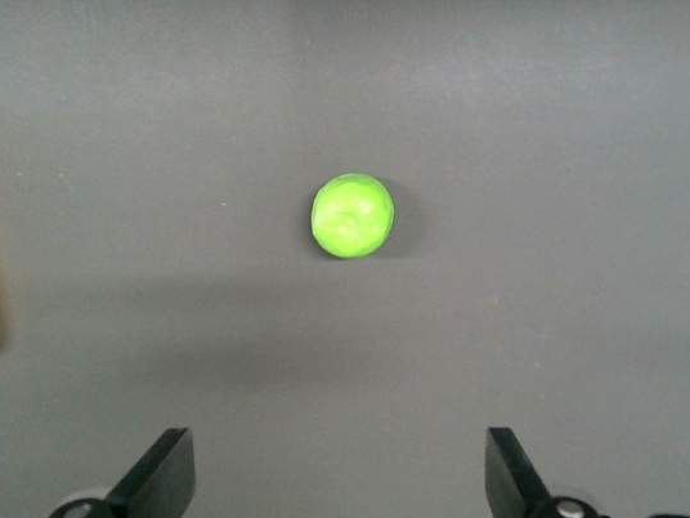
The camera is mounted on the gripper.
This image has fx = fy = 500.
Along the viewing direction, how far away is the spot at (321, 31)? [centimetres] Seen from the camera, the spot at (321, 31) lies at a depth of 46.0 centimetres.
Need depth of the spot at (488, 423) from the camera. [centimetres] Measured from the camera, the spot at (488, 423) is 53.6 centimetres away.
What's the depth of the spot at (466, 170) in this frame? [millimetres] From the lens, the spot at (466, 170) is about 479 millimetres away.
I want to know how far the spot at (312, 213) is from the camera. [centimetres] Along the camera's viewing axis, the spot at (312, 213) is 44.9 centimetres out.
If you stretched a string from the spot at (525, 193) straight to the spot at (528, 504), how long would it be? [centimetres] The spot at (528, 504) lies at a distance from the spot at (525, 193) of about 41.2 centimetres.
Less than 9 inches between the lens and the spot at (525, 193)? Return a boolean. false
